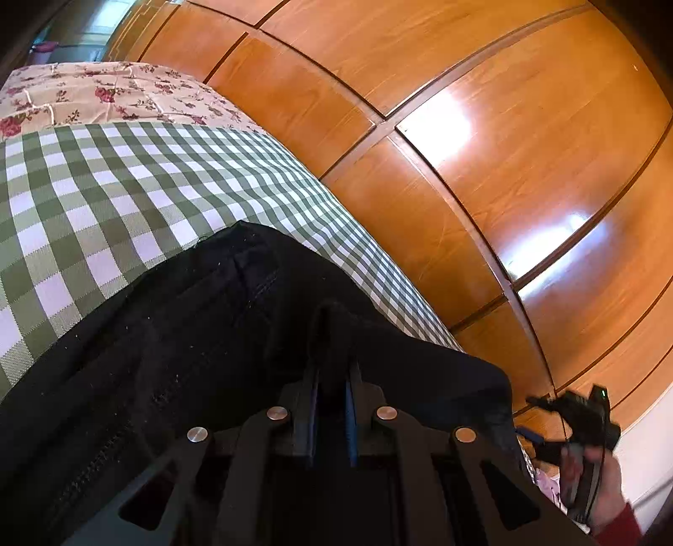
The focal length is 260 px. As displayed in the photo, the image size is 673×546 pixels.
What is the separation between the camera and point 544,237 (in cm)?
34.9

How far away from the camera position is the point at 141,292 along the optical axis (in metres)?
0.083

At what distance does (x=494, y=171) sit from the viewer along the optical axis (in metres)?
0.330

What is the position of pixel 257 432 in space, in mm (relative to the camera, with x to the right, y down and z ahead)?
(-22, 41, 67)

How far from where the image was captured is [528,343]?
1.453 ft

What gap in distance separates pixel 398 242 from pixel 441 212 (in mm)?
90

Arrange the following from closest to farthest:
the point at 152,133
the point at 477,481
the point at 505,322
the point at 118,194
the point at 477,481 → the point at 118,194 → the point at 152,133 → the point at 505,322

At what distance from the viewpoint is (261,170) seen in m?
0.235

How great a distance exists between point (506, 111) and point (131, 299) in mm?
505

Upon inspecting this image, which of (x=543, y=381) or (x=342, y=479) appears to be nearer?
(x=342, y=479)

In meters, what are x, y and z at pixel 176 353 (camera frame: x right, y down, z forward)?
(-0.059, 0.023, 0.085)

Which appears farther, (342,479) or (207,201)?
(207,201)

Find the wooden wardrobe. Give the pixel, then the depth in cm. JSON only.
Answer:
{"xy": [484, 177], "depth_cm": 34.0}

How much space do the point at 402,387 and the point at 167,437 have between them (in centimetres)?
13.0

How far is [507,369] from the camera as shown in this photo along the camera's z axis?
0.479 meters

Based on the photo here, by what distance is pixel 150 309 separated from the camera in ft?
0.273

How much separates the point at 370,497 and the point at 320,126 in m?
0.458

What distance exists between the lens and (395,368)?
15.5cm
